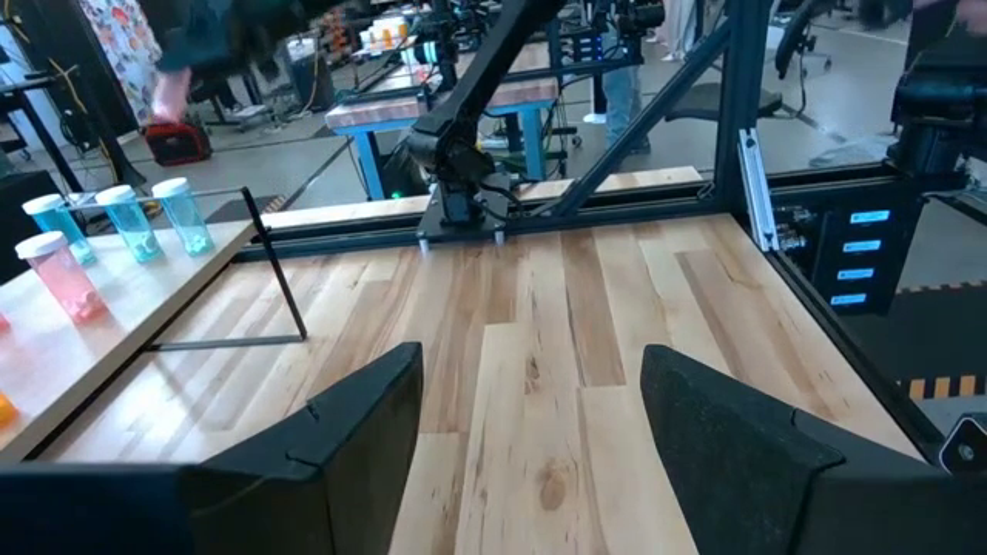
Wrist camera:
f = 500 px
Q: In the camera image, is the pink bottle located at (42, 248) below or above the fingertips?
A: The pink bottle located at (42, 248) appears above the fingertips in the camera image.
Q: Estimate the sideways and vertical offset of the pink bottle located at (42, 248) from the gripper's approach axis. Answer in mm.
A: It's 318mm to the left and 38mm down in the gripper's frame.
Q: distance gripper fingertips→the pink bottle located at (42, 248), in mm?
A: 390mm from the fingertips.
